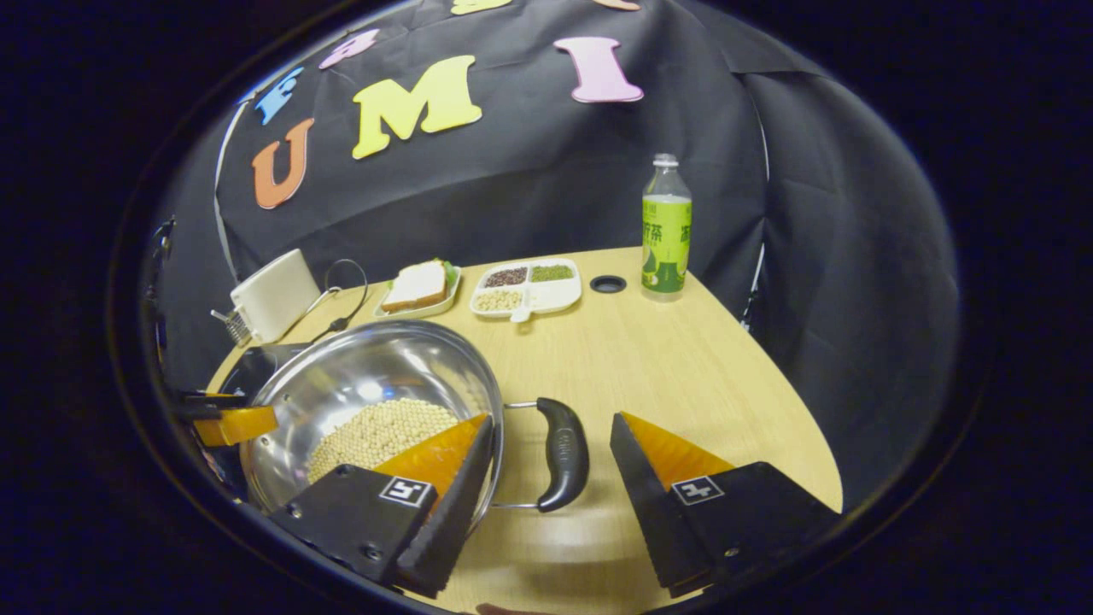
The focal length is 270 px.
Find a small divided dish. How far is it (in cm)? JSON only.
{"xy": [540, 297], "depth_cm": 38.1}
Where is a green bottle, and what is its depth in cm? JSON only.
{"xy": [666, 199], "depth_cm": 26.4}
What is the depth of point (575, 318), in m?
0.346
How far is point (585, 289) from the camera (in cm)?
40.5
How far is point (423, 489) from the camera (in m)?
0.064
